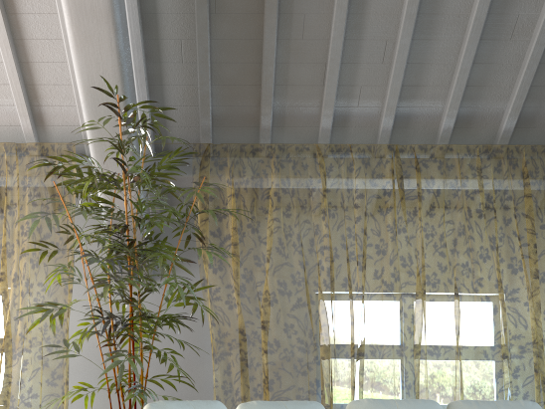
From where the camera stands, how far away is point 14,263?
39.8 ft

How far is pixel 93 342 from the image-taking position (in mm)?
6854

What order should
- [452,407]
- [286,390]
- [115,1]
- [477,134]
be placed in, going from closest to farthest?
[452,407]
[115,1]
[477,134]
[286,390]

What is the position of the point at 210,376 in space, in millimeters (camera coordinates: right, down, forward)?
(-486, 1348, 6839)

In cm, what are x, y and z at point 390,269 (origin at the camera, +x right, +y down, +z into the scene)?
(157, 87, 1190)

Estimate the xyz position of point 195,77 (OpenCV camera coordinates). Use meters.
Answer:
(-0.52, -0.86, 6.01)

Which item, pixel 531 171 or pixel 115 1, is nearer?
pixel 115 1

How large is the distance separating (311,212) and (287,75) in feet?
21.6

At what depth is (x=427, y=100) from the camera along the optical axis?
6.24 m

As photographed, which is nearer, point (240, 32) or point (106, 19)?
point (106, 19)

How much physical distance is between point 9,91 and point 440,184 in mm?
7102

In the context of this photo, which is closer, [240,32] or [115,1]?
[115,1]

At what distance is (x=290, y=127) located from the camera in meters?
6.42

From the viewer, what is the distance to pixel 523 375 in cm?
1129

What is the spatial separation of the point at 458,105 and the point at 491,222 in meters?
6.08

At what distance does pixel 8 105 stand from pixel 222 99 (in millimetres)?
1517

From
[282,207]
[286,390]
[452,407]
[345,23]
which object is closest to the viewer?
[452,407]

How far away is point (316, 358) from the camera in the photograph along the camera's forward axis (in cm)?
1141

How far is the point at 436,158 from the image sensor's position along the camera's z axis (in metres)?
12.1

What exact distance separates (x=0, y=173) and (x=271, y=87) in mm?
8662

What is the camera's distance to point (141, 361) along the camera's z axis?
15.9 feet

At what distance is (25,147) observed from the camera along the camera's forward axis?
44.7ft

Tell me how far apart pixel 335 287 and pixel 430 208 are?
163 cm
